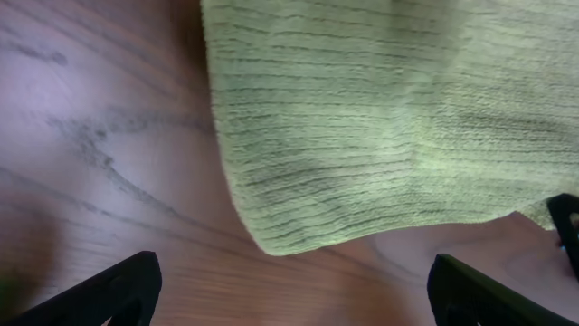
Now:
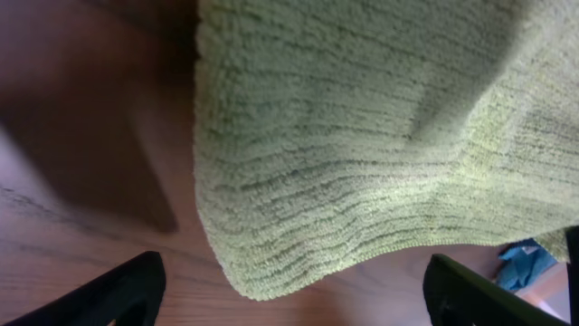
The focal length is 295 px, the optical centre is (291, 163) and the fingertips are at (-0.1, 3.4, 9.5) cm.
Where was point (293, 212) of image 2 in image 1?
[282, 199]
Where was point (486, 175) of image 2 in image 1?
[444, 166]
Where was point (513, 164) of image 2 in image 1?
[461, 155]
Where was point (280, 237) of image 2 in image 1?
[278, 214]
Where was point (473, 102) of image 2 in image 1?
[398, 118]
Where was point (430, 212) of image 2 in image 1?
[409, 200]
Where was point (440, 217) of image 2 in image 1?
[419, 203]
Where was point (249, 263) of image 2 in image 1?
[261, 228]
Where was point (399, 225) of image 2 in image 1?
[384, 212]
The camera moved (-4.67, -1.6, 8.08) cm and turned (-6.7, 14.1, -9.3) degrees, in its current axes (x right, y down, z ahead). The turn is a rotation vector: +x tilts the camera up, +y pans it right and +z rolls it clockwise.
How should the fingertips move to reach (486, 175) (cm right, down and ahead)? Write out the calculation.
In image 1: (444, 166)
Lens distortion: small
Without the rotation = (444, 166) rotated by (6.7, -14.1, 9.3) degrees = (362, 150)
Parallax in x = 362 − 486 = -124 px
Pixels from centre = 362 − 291 = 71 px
Depth = (focal length × move right − pixels from centre × move ahead) ÷ parallax = (295 × (-4.67) − 71 × 8.08) ÷ (-124) = (-1377.65 − 573.68) ÷ (-124) = -1951.33 ÷ (-124) = 15.7 cm
Right of the camera = (x − centre x) × depth ÷ focal length = (486 − 291) × 15.7 ÷ 295 = 10.4 cm
Down from the camera = (y − centre y) × depth ÷ focal length = (175 − 163) × 15.7 ÷ 295 = 0.6 cm
Offset = (right, down, depth) − fingertips = (10.4, 0.6, 15.7) − (-0.1, 3.4, 9.5) = (10.5, -2.8, 6.2) cm
Between the fingers? no
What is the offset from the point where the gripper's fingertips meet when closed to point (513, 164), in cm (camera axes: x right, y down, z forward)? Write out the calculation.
In image 1: (461, 155)
Lens distortion: small
Without the rotation = (461, 155) rotated by (6.7, -14.1, 9.3) degrees = (377, 142)
Parallax in x = 377 − 513 = -136 px
Pixels from centre = 377 − 291 = 86 px
Depth = (focal length × move right − pixels from centre × move ahead) ÷ parallax = (295 × (-4.67) − 86 × 8.08) ÷ (-136) = (-1377.65 − 694.88) ÷ (-136) = -2072.53 ÷ (-136) = 15.2 cm
Right of the camera ≈ 11.6 cm
Down from the camera ≈ 0.0 cm
Offset = (right, down, depth) − fingertips = (11.6, 0.0, 15.2) − (-0.1, 3.4, 9.5) = (11.7, -3.4, 5.7) cm
Between the fingers? no
